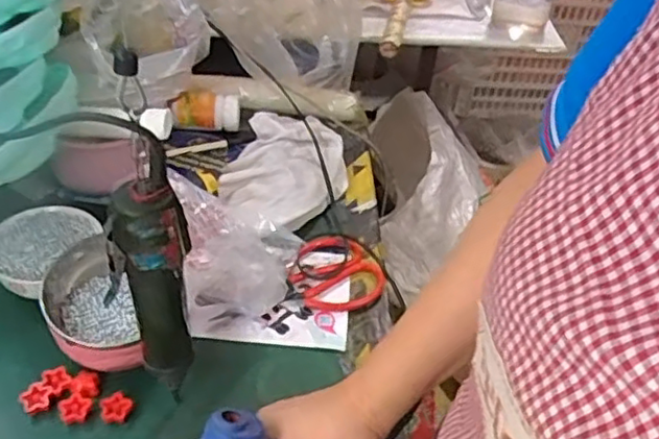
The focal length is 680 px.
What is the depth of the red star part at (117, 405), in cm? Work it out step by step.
Edges: (99, 406), (135, 406)
Physical size across the line of sight ~ 3.2 cm
Size in pixels = 135 - 99 = 36 px
Distance from the camera = focal length * physical size / size in pixels = 680 * 3.2 / 36 = 60.4 cm
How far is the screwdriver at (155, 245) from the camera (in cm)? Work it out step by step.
Edges: (132, 123), (177, 400)
Physical size across the line of sight ~ 21.1 cm
Size in pixels = sqrt((177 - 132)**2 + (400 - 123)**2) = 281 px
Distance from the camera = focal length * physical size / size in pixels = 680 * 21.1 / 281 = 51.1 cm
